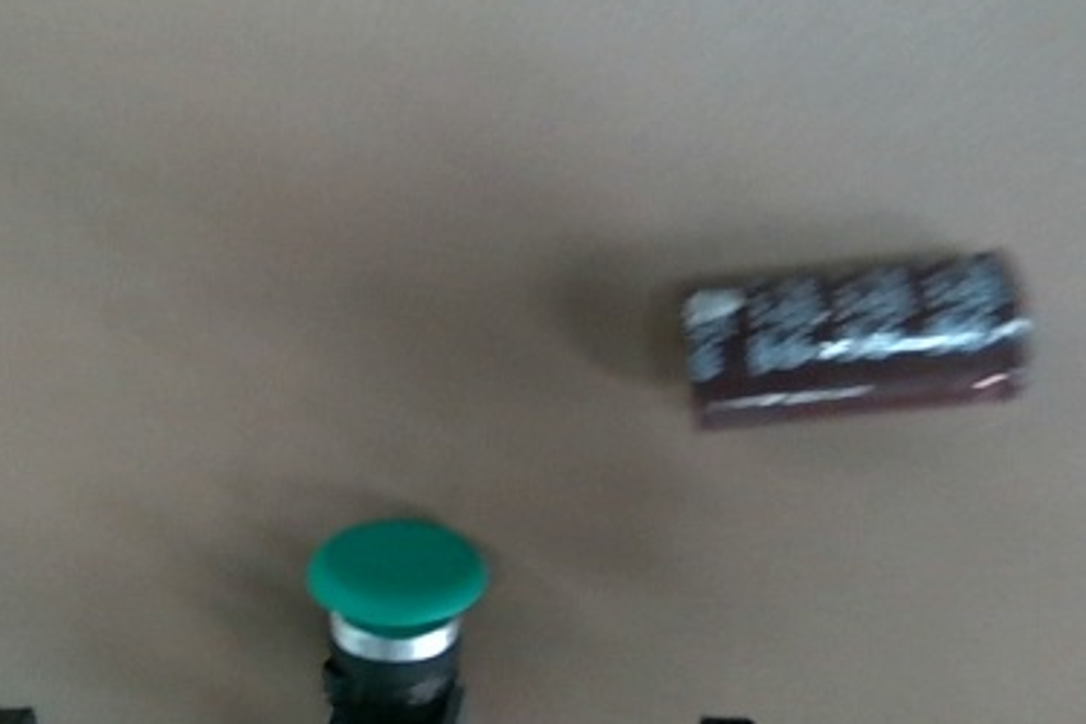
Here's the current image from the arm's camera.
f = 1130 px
Q: Tell me if the dark stubby cylinder at column 893, row 334 would slide into a 2 inches opening without touching the sides.
A: Yes
Q: What's the depth to the dark stubby cylinder at column 893, row 334? No need to be exact. Use a full sentence.
A: The camera sees the dark stubby cylinder at column 893, row 334 at a depth of 8 inches.
